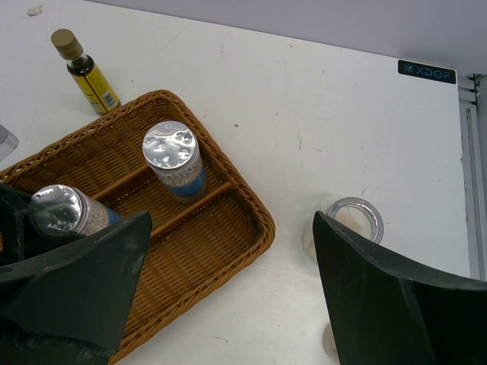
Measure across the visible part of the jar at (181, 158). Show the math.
Real span: about 5.8 cm
Edges: (156, 176), (198, 147)
Span in the image = sqrt((198 - 156)^2 + (176 - 147)^2) = 51 px
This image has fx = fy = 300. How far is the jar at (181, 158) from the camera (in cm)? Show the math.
Distance from the camera = focal length * real span / span in the image = 300 * 5.8 / 51 = 34.1 cm
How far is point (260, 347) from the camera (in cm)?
39.3
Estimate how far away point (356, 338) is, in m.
0.09
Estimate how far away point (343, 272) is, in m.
0.11
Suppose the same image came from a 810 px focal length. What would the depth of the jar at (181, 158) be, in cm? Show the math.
Distance from the camera = focal length * real span / span in the image = 810 * 5.8 / 51 = 92.1 cm
